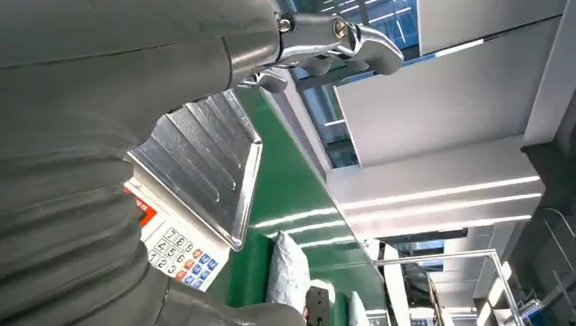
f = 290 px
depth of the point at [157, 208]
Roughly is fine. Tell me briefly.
Maybe 30 centimetres.
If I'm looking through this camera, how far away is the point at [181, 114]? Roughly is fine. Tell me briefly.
It's roughly 36 centimetres from the lens.
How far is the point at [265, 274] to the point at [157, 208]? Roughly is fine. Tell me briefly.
Around 27 centimetres.
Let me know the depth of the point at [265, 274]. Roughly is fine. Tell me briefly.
The camera is 51 centimetres from the point at [265, 274].
